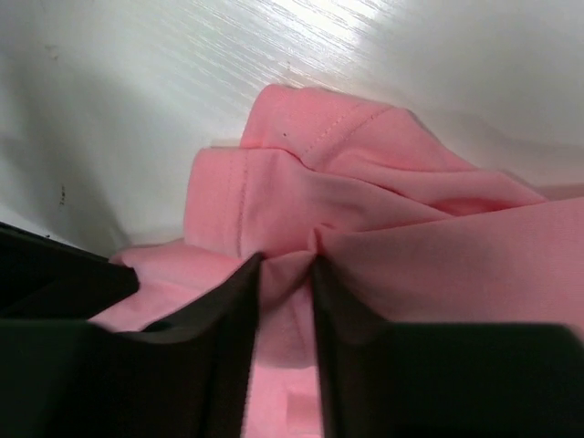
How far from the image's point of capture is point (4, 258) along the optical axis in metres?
0.135

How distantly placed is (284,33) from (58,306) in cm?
14.6

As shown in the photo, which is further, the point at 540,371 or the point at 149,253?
the point at 149,253

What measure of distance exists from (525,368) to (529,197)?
104mm

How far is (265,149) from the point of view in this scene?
13.5 centimetres

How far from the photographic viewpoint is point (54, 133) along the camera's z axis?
0.549ft

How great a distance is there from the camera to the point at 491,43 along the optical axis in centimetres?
11.1

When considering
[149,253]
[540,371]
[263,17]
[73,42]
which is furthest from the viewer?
[149,253]

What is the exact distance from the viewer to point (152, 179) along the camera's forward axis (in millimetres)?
164

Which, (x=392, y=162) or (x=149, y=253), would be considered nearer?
(x=392, y=162)

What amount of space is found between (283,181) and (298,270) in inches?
1.36

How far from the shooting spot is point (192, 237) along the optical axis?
0.155m

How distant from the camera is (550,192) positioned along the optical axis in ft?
0.411

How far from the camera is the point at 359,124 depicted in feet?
0.402

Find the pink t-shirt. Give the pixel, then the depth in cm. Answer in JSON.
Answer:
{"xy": [383, 182], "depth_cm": 12.5}

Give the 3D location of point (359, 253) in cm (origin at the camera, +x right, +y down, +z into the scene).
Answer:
(2.2, 1.3, 13.1)

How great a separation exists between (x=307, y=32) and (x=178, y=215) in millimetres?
99

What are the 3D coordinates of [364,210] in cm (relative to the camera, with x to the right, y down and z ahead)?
(2.3, -0.2, 12.8)
